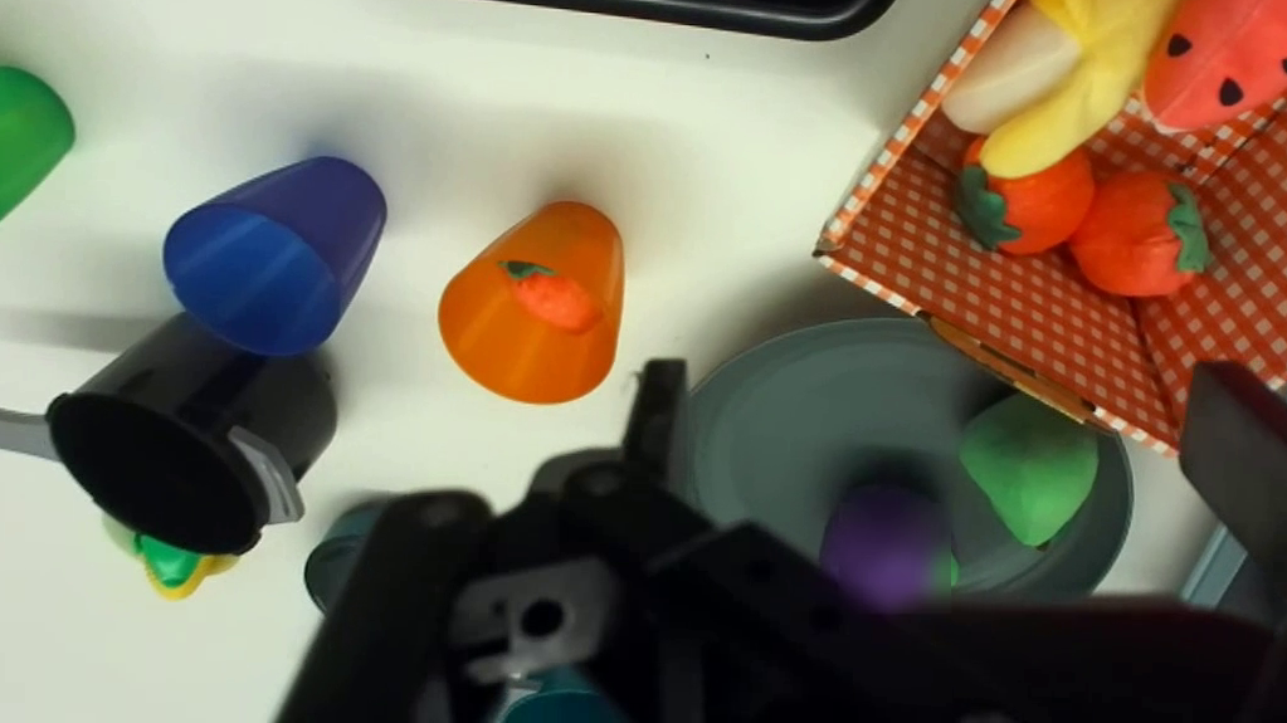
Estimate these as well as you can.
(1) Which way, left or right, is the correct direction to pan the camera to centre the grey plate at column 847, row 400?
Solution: Right.
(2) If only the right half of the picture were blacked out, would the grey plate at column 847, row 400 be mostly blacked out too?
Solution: Yes.
